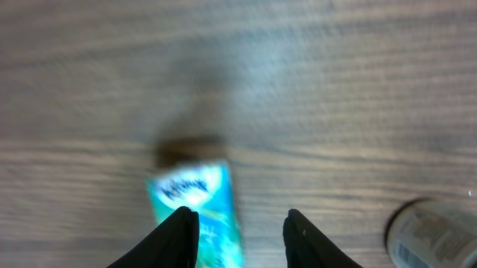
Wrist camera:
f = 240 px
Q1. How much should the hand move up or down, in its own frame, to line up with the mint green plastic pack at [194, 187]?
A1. down 28 mm

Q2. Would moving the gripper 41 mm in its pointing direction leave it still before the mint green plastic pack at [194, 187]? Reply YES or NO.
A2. YES

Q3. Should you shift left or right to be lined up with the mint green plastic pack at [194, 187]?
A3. left

